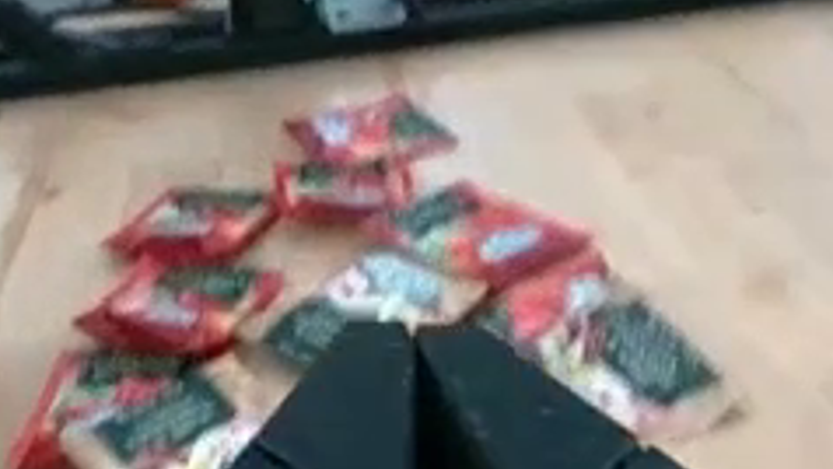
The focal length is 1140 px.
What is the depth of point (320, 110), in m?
0.634
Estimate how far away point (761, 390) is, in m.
0.364
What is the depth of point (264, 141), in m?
0.601
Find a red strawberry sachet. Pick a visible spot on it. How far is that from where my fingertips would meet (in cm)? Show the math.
Where the fingertips would meet: at (405, 345), depth ≈ 10.9 cm
Red strawberry sachet: at (201, 222), depth ≈ 50.8 cm
Ahead = object depth - fingertip depth = 50.8 - 10.9 = 39.9 cm
Right of the fingertips ≈ -5.3 cm
Down from the fingertips ≈ 1.3 cm
Straight-line distance = √(ahead² + right² + down²) = √(39.9² + (-5.3)² + 1.3²) = 40.3 cm
